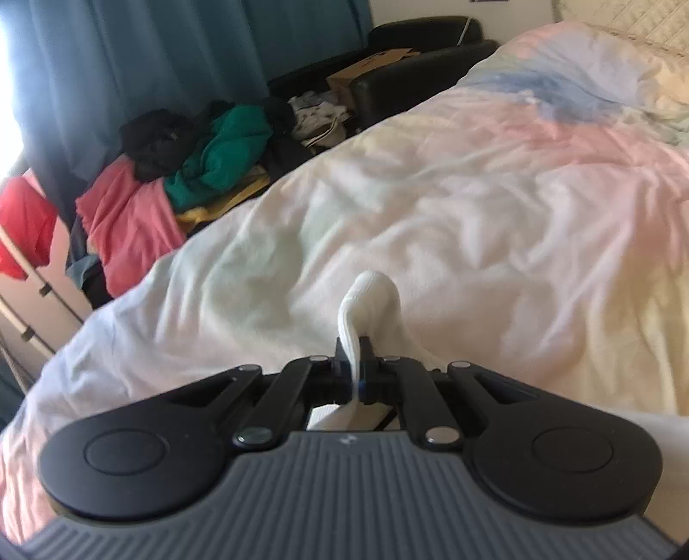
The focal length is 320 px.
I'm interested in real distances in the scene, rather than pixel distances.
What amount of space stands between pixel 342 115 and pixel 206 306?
85.5 cm

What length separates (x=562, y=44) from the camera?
1.324ft

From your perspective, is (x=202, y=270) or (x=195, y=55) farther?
(x=195, y=55)

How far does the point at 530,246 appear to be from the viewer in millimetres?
198

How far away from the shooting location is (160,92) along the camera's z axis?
88.7cm

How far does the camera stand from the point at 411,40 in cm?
107.7

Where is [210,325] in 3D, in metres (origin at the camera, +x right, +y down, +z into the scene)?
(-0.094, 0.037, 0.198)

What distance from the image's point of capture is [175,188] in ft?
2.351

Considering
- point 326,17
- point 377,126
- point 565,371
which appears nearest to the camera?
point 565,371

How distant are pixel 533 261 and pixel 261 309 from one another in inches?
7.26

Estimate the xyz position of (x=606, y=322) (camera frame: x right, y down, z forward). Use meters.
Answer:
(0.150, 0.031, 0.141)

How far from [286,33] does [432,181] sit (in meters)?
1.249

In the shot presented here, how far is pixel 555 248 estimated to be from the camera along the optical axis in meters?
0.189

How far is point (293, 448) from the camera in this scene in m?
0.053

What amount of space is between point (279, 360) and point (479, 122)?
1.119 feet

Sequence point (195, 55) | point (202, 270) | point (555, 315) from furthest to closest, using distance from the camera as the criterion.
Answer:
point (195, 55) → point (202, 270) → point (555, 315)

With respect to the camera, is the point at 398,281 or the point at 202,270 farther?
the point at 202,270

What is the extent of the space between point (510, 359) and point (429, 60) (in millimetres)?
823

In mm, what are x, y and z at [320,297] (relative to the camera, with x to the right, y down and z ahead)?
(-19, 18, 206)

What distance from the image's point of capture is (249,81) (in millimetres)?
1052

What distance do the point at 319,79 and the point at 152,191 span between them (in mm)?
849

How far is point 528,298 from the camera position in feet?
0.570
